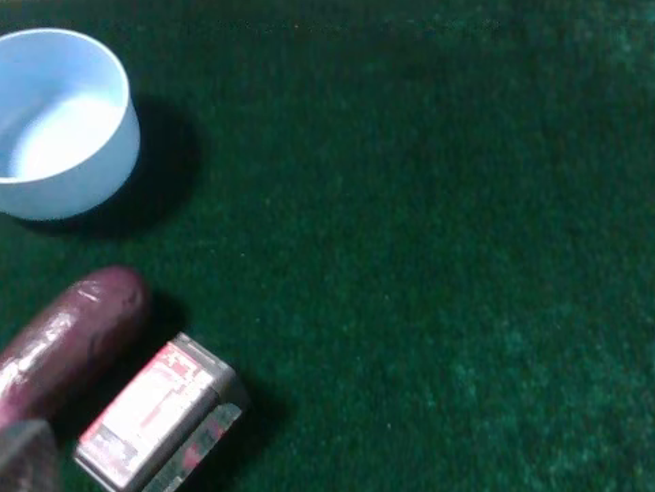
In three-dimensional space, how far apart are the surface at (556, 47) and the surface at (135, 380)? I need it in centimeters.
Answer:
35.3
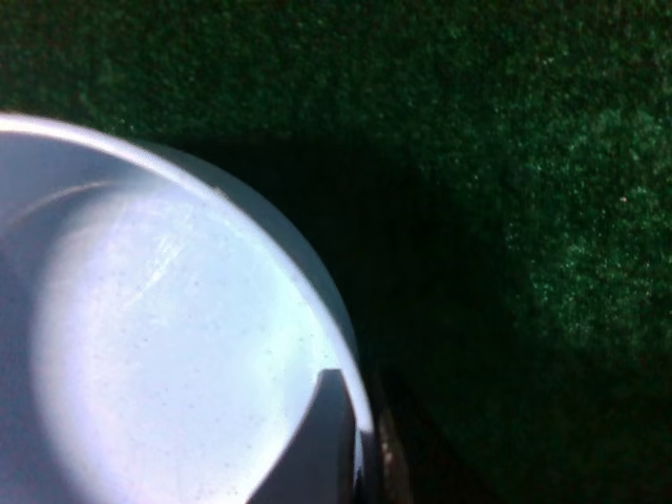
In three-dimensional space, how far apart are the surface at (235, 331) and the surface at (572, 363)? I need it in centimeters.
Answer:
7.8
